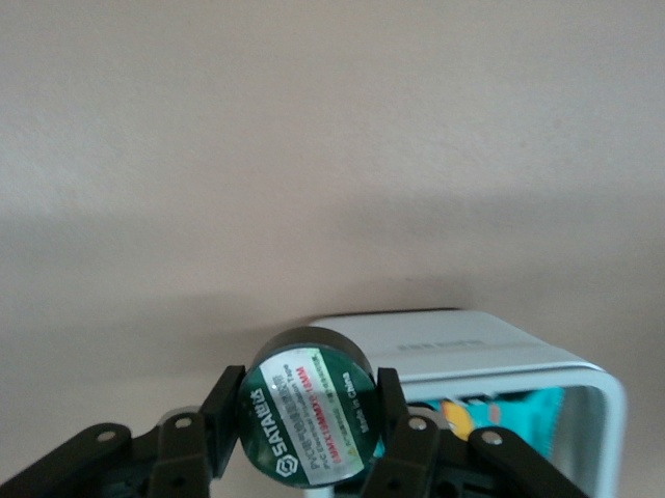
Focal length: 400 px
Question: Checking: how far is the spot at [629, 181] from my camera right now? Answer in a sentence.
Answer: It's about 0.308 metres away.

Question: What depth would a depth sensor at the camera report for the spot at [114, 311]? Answer in a sentence.
Answer: I'd estimate 0.266 metres.

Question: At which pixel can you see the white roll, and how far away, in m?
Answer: This image doesn't seem to have a white roll in it.

